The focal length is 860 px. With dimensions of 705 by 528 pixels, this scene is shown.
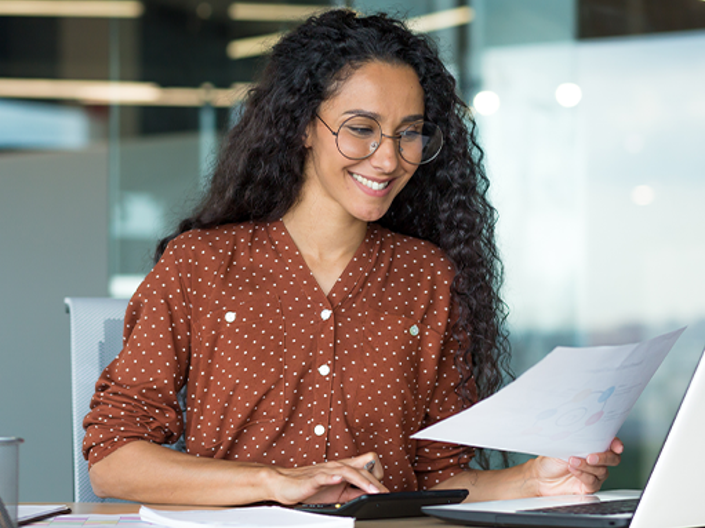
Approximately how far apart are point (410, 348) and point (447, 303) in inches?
5.1

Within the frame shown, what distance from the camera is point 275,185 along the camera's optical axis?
5.25 ft

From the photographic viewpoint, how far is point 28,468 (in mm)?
3516

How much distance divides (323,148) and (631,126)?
2133 mm

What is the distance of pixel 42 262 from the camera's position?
3.64 metres

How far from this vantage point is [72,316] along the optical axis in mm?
1485

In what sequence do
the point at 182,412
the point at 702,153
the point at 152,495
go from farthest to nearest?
the point at 702,153 > the point at 182,412 > the point at 152,495

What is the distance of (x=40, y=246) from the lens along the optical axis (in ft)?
12.0

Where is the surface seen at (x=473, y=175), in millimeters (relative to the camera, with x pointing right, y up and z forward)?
(244, 178, 1732)

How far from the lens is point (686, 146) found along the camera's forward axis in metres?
3.25

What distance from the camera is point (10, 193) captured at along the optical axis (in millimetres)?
3657

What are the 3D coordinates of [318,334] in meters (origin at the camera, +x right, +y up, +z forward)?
(-0.06, -0.12, 1.44)

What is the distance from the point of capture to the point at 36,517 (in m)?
0.98

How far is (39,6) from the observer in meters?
3.91

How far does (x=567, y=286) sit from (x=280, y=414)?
218cm

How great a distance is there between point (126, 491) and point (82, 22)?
3068mm

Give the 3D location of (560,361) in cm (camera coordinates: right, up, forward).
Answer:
(21, -10, 86)

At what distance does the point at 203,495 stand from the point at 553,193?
2494mm

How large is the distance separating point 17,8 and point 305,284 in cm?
305

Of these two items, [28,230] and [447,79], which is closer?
[447,79]

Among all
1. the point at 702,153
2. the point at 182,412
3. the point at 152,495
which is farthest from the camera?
the point at 702,153

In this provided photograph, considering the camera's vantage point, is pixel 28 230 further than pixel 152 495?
Yes

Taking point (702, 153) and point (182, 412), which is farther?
point (702, 153)
